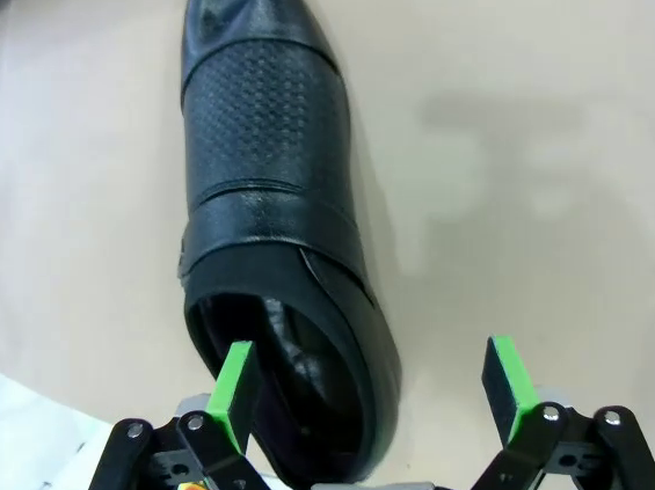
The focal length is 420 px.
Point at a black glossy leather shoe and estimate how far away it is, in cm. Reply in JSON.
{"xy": [275, 272], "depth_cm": 14.4}
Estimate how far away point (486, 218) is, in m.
0.212
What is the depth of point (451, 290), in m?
0.223
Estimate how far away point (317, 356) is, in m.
0.169
